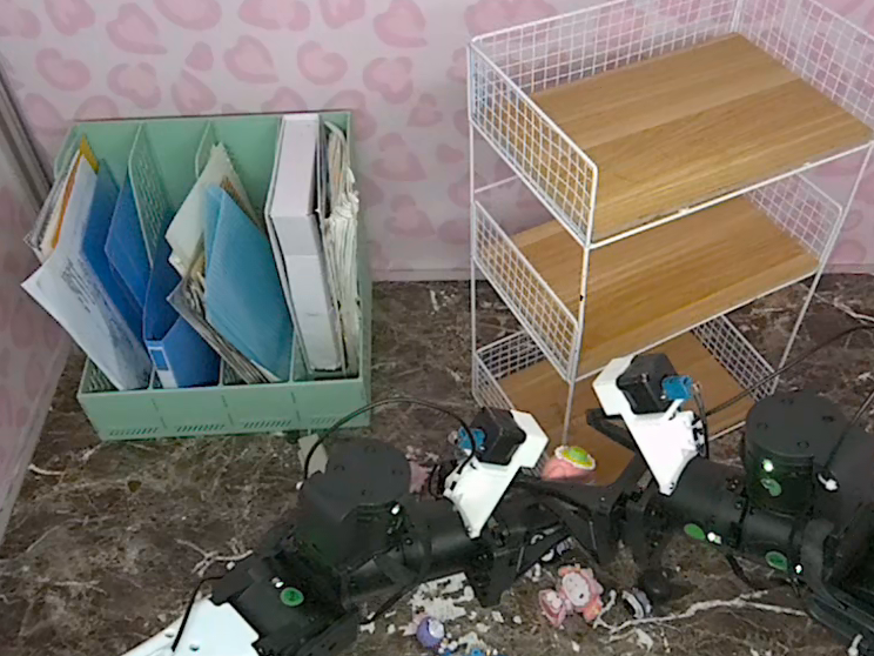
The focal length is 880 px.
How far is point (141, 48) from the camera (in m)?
1.004
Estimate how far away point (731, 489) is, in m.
0.586
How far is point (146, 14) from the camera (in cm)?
98.3
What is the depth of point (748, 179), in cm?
73.7
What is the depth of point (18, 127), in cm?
105.5
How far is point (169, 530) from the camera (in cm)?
99.0
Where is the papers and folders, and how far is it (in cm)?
(234, 290), 95.7 cm
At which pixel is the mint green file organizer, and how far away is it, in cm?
(248, 406), 103.1 cm
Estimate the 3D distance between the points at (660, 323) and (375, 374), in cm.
41.9
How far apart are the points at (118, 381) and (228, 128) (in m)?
0.321
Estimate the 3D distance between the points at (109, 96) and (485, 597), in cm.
77.2
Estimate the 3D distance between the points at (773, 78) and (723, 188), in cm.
17.7
